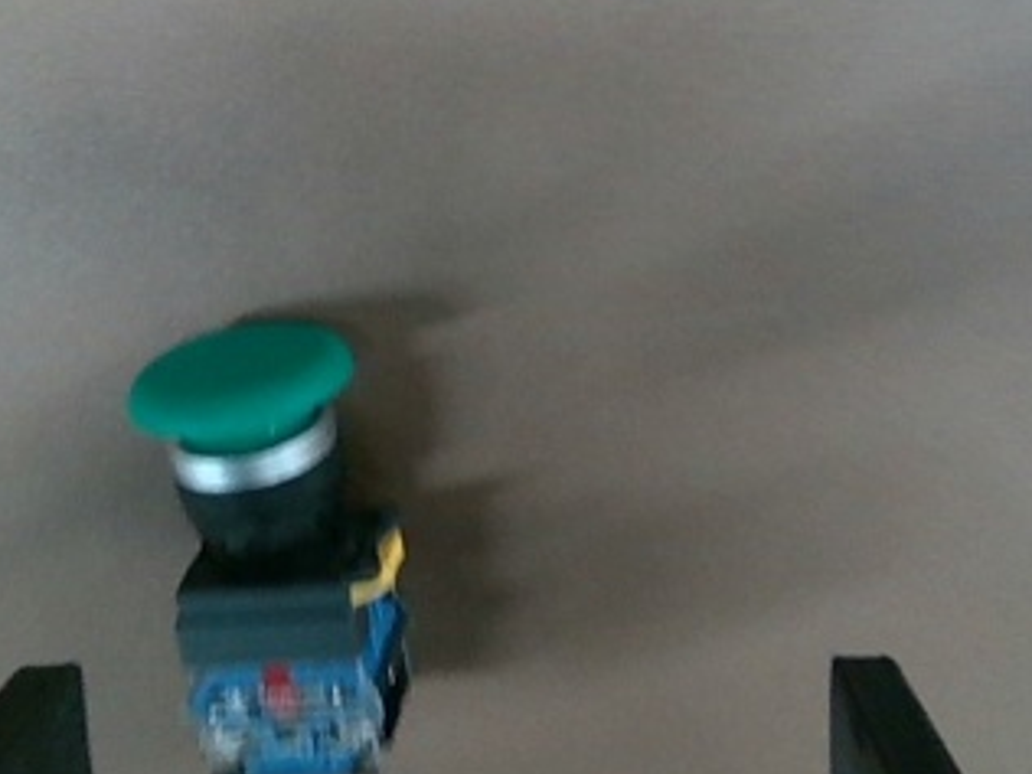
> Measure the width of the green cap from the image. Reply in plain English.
The green cap is roughly 3.8 cm across.
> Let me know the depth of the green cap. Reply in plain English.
Along the camera's viewing axis, the green cap is 21.7 cm out.
